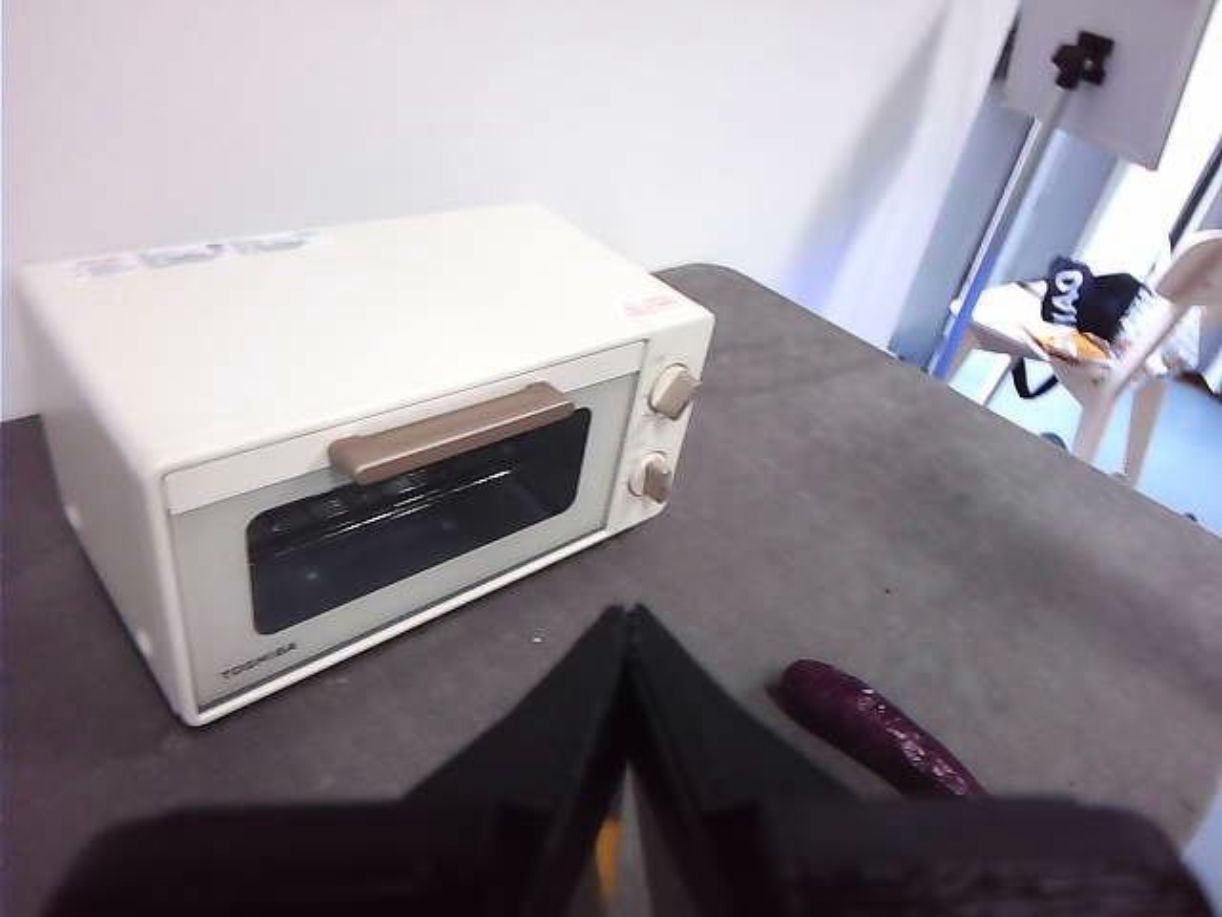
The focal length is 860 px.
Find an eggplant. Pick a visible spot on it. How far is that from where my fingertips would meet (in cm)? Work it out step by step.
Where the fingertips would meet: pixel (632, 667), depth ≈ 12.3 cm
Eggplant: pixel (825, 698), depth ≈ 55.5 cm
Ahead = object depth - fingertip depth = 55.5 - 12.3 = 43.2 cm
Right of the fingertips ≈ 12.7 cm
Down from the fingertips ≈ 12.3 cm
Distance = sqrt(ahead^2 + right^2 + down^2) = sqrt(43.2^2 + 12.7^2 + 12.3^2) = 46.7 cm
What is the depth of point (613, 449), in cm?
59.7
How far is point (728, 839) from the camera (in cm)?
6.2
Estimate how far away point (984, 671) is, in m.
0.64
